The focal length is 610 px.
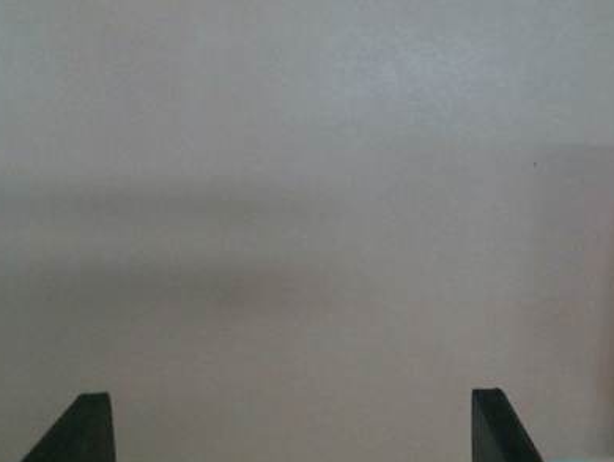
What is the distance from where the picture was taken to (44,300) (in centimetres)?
62.9

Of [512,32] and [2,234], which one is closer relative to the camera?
[512,32]

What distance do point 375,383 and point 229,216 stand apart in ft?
0.753

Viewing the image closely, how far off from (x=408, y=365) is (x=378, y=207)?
168mm

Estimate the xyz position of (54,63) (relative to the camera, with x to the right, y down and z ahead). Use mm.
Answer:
(-244, -162, 587)

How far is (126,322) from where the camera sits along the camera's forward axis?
63.3 cm

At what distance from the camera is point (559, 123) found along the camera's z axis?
0.592 metres

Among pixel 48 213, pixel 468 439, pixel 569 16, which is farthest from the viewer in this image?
pixel 468 439

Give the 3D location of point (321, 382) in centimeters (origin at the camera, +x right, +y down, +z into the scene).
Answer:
(1.6, 15.5, 64.4)

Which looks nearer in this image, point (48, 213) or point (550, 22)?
point (550, 22)

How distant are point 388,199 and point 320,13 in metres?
0.194

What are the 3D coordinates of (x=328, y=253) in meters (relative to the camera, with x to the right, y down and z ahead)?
(0.022, 0.021, 0.619)

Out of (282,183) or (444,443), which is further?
(444,443)

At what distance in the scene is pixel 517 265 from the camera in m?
0.620

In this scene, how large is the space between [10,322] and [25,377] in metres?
0.059

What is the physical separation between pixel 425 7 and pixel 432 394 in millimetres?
395

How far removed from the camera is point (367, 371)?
0.642 metres

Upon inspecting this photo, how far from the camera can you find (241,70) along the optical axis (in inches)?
23.09

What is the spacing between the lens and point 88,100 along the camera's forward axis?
59.3cm

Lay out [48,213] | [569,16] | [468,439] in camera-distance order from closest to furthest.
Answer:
[569,16], [48,213], [468,439]

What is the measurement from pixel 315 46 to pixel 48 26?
0.258 m

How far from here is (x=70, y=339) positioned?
0.637 metres

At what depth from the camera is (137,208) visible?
61.2cm
